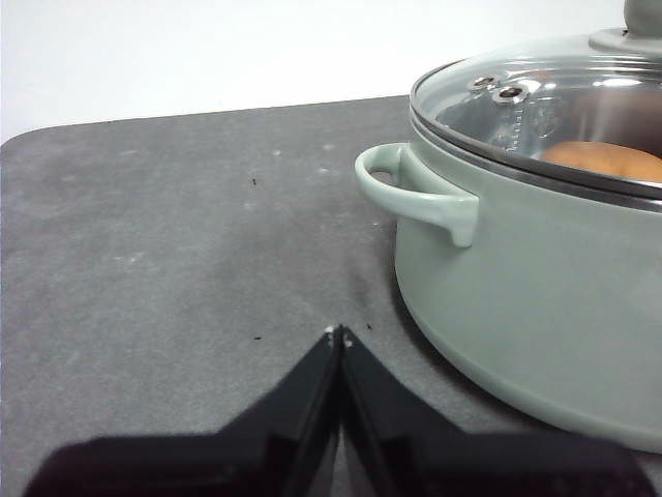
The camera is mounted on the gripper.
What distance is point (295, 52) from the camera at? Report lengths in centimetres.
Approx. 71.5 centimetres
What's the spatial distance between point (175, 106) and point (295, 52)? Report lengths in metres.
Approx. 0.202 metres
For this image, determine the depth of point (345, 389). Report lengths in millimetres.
Approx. 106 millimetres
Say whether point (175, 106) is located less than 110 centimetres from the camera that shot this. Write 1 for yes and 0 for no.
1
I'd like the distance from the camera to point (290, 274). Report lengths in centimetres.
Approx. 36.7 centimetres
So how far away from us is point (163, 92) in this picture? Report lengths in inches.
Approx. 28.1 inches
